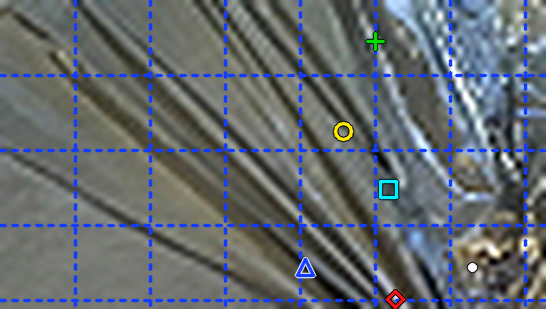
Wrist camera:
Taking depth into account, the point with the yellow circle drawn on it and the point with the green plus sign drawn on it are 2.4 centimetres apart.
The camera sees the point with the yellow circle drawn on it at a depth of 13.1 centimetres.
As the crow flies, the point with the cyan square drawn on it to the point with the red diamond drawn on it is 2.3 centimetres.
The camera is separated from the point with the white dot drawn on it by 12.6 centimetres.
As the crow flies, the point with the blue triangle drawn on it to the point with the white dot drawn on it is 3.7 centimetres.
